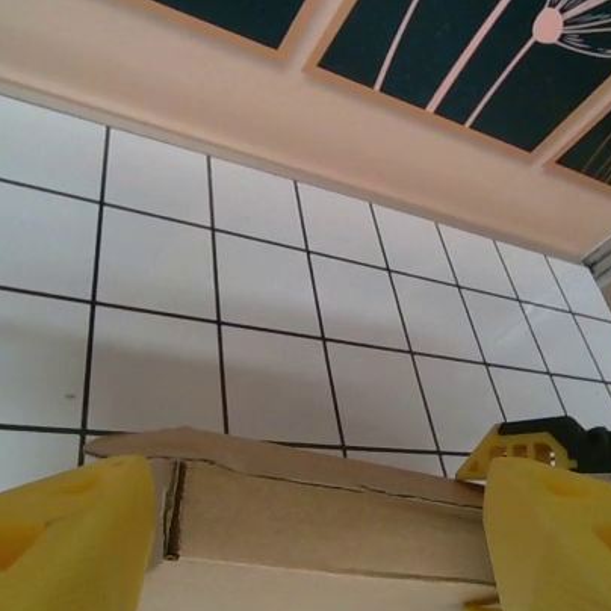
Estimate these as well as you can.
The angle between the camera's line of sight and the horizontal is 44°.
